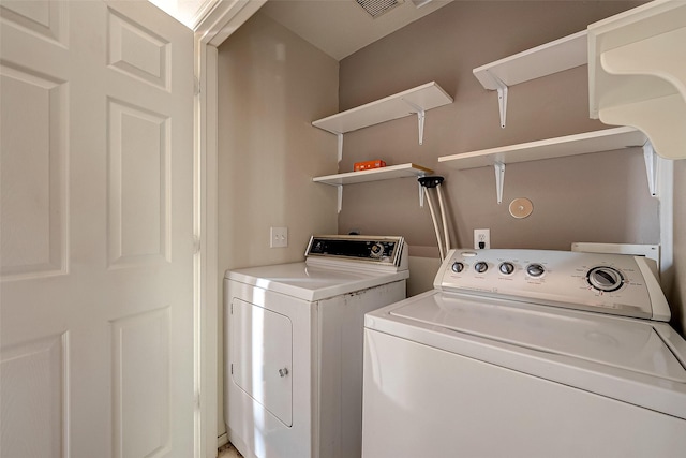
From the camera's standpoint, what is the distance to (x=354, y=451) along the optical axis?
127cm

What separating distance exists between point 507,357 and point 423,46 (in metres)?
2.00

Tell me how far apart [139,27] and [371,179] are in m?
1.49

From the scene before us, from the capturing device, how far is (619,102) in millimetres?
824

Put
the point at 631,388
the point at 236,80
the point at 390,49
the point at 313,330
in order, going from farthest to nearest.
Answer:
the point at 390,49
the point at 236,80
the point at 313,330
the point at 631,388

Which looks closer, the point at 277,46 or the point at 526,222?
the point at 526,222

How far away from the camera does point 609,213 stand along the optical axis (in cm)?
128

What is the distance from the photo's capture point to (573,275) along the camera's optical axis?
1017 mm

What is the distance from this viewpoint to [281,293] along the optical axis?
122 cm

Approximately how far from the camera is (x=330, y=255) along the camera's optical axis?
186 cm

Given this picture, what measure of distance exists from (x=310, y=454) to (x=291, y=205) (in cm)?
142

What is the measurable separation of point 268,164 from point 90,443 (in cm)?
155

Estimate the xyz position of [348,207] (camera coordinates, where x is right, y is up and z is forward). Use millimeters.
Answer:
(49, 180, 2281)

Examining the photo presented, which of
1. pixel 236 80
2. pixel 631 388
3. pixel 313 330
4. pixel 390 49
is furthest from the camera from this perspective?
pixel 390 49

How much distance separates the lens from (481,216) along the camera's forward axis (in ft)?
5.36

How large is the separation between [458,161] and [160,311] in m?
1.71

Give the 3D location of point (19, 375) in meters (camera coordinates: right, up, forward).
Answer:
(-1.04, -0.47, 0.88)

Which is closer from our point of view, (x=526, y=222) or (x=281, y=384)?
(x=281, y=384)

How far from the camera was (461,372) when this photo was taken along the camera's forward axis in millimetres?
741

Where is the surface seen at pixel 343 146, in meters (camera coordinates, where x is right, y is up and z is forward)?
(0.00, 0.71, 2.34)

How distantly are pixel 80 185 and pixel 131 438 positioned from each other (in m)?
1.05

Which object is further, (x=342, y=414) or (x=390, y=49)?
(x=390, y=49)

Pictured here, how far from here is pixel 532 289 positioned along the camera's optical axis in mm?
1058
